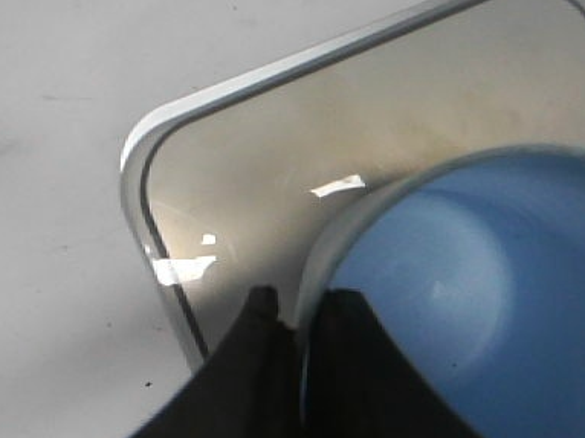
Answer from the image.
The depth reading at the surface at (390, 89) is 20.0 cm.
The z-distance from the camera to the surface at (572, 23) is 20.4 cm.
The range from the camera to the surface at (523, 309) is 18.3 cm.
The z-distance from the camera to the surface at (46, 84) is 23.5 cm.
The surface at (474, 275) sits 18.9 cm from the camera.
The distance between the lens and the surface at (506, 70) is 20.3 cm.
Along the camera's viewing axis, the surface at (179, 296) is 19.9 cm out.
